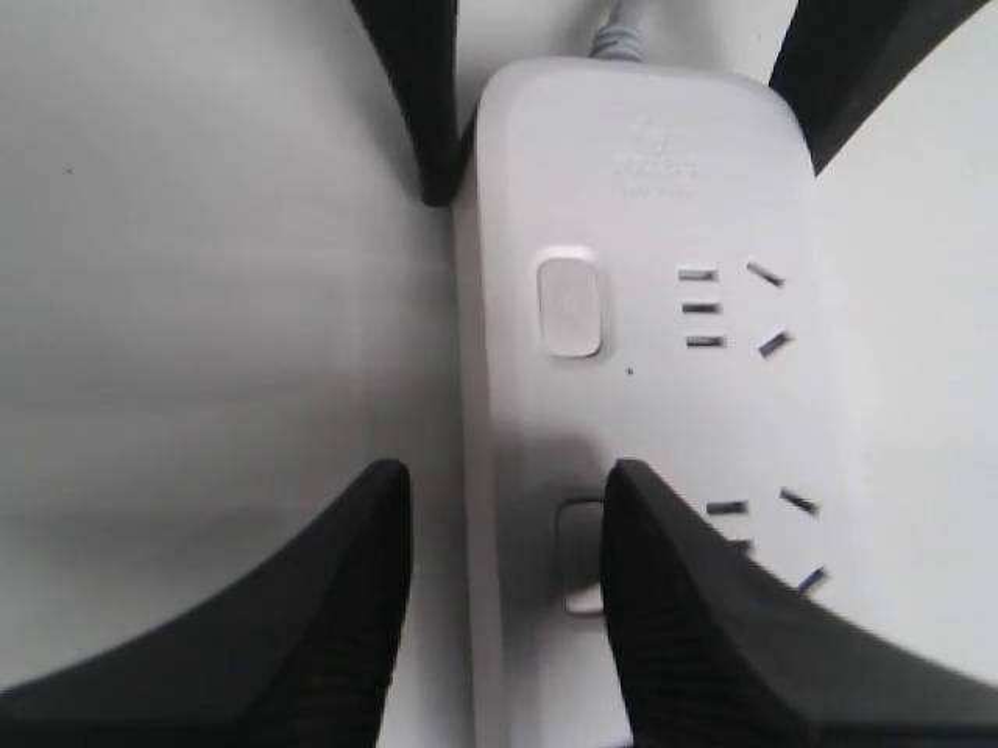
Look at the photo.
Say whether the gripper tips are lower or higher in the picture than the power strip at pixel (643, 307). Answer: lower
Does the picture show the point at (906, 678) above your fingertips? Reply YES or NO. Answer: NO
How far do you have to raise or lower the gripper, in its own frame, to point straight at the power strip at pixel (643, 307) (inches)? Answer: up: 1.2 in
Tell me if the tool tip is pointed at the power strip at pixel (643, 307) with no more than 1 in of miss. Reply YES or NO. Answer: NO
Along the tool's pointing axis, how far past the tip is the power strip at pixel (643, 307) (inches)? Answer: 1.2 in
